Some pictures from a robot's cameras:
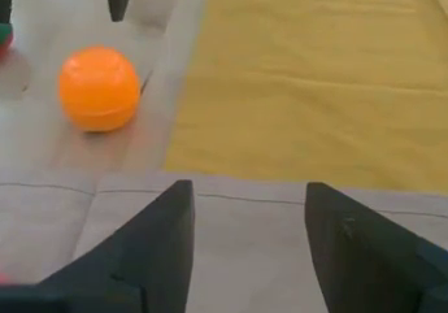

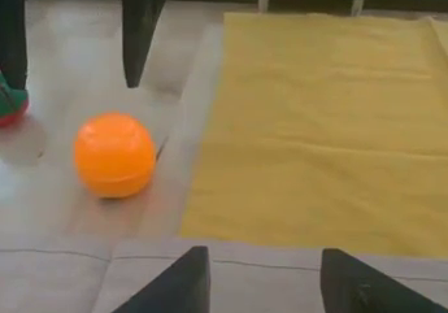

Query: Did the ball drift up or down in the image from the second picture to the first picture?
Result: up
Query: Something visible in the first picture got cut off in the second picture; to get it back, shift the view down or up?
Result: down
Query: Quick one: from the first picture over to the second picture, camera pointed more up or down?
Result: up
